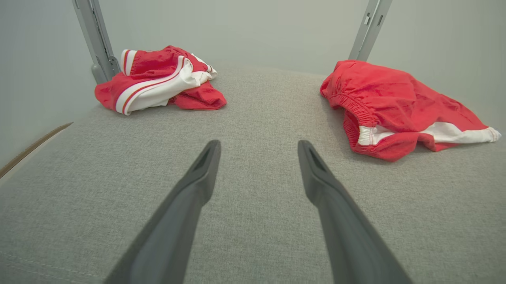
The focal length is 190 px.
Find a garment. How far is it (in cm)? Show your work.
Pixel: (164, 77)
Edge pixels: (157, 51), (161, 105)
Apparent size = √((161 − 157)² + (105 − 51)²) = 54 px
Actual size ≈ 7.9 cm
Distance = focal length × actual size ÷ apparent size = 190 × 7.9 ÷ 54 = 27.8 cm
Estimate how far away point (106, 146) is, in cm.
23.4
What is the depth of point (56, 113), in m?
0.56
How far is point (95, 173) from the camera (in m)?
0.20
